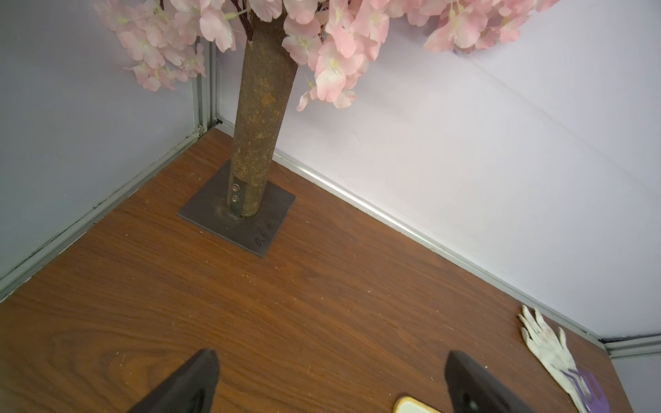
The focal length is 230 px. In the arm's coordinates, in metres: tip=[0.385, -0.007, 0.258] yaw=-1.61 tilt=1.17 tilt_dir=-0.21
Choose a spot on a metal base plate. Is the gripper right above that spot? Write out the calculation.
Metal base plate: pixel (251, 233)
Where the gripper would land: (253, 393)
Error right in the picture ~ -0.043 m
Error up in the picture ~ 0.201 m
Picture right, in the arm's axes = (cos(yaw), sin(yaw)) = (cos(-1.61), sin(-1.61)) = (-0.039, -0.999)
Picture up, in the arm's axes = (-sin(yaw), cos(yaw)) = (0.999, -0.039)
Move = error right * picture right + error up * picture up = -0.043 * (-0.039, -0.999) + 0.201 * (0.999, -0.039) = (0.202, 0.035) m
Goal = tip + move = (0.385, -0.007) + (0.202, 0.035) = (0.587, 0.028) m
Length of the move = sqrt(0.202**2 + 0.035**2) = 0.205 m
Lined up (within 0.02 m)? 0.205 >= 0.02, so no
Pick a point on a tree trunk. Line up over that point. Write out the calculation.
Tree trunk: pixel (269, 66)
Where the gripper would land: (253, 393)
Error right in the picture ~ -0.061 m (as if seen from straight overhead; perspective puts the point's pixel right of the landing spot)
Error up in the picture ~ 0.220 m
Picture right, in the arm's axes = (cos(yaw), sin(yaw)) = (cos(-1.61), sin(-1.61)) = (-0.039, -0.999)
Picture up, in the arm's axes = (-sin(yaw), cos(yaw)) = (0.999, -0.039)
Move = error right * picture right + error up * picture up = -0.061 * (-0.039, -0.999) + 0.220 * (0.999, -0.039) = (0.222, 0.052) m
Goal = tip + move = (0.385, -0.007) + (0.222, 0.052) = (0.607, 0.045) m
Length of the move = sqrt(0.222**2 + 0.052**2) = 0.228 m
Lined up to begin with (within 0.02 m)? 0.228 >= 0.02, so no
